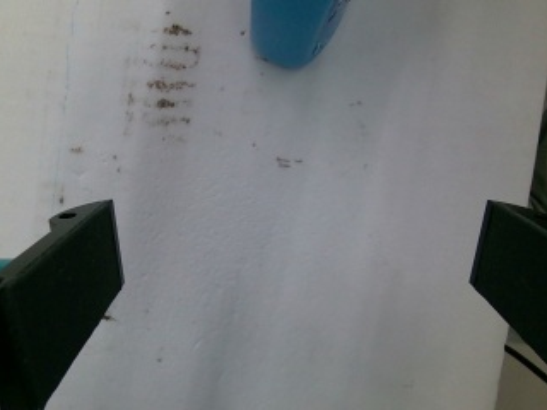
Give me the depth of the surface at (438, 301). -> approximately 9.5 inches
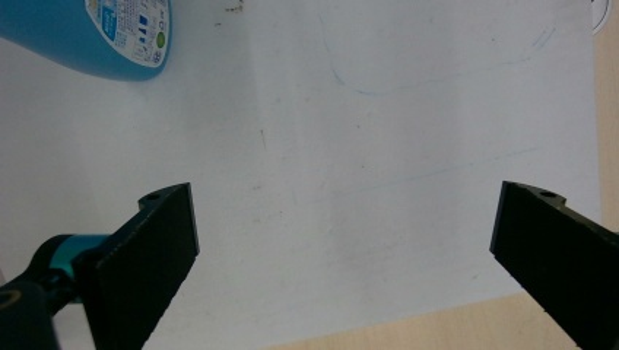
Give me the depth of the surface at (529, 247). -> approximately 3.3 inches
